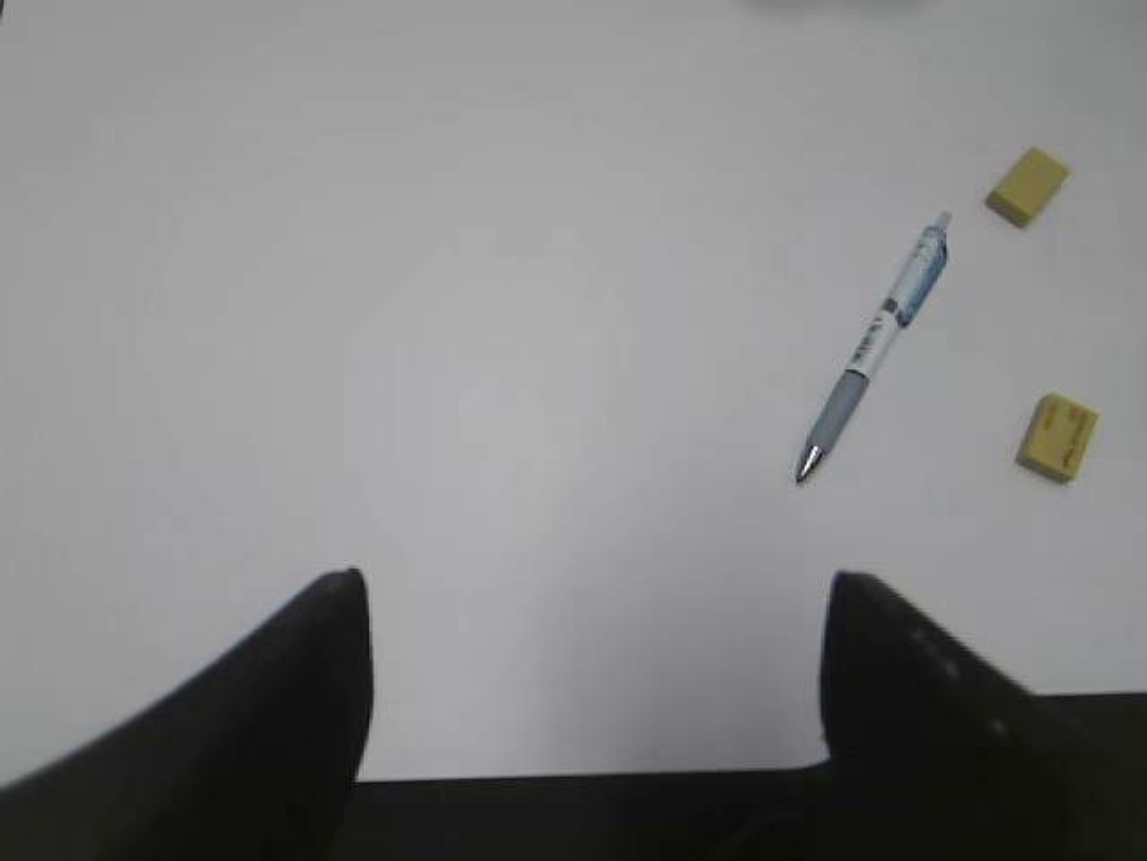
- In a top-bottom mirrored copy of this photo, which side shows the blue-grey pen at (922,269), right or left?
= right
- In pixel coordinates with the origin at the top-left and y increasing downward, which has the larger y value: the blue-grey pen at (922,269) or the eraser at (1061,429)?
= the eraser
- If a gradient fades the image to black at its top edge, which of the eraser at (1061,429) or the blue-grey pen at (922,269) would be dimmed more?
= the blue-grey pen
